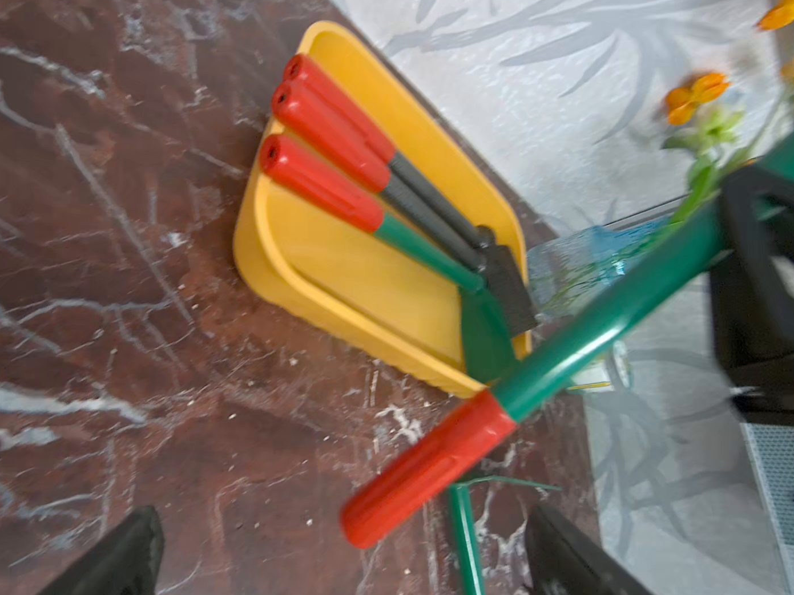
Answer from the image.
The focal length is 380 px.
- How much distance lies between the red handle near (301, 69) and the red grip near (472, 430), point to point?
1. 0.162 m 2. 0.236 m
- 2
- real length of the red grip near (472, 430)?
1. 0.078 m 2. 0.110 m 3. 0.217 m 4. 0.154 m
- 2
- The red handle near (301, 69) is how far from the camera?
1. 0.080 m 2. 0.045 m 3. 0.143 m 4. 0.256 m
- 4
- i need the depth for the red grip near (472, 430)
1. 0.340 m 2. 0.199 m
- 2
